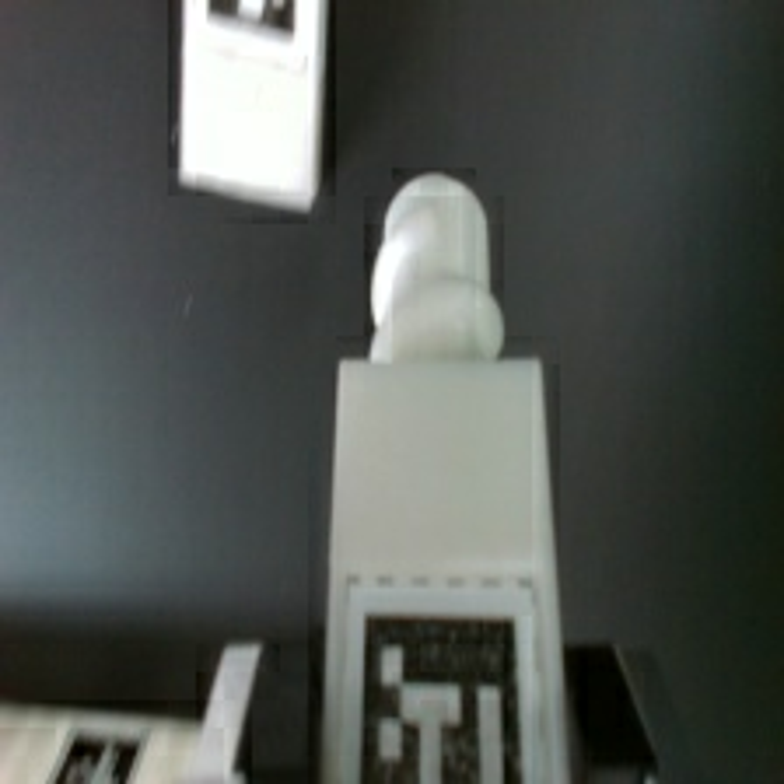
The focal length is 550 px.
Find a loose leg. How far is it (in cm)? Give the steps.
Pixel: (253, 99)
Edge pixels: (179, 100), (318, 107)
Size in the image = √((318 - 179)² + (107 - 100)²) = 139 px
Real size ≈ 3.2 cm
Depth = focal length × real size / size in the image = 550 × 3.2 / 139 = 12.7 cm
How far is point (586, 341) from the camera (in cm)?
17.6
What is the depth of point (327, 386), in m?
0.171
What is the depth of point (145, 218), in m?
0.160
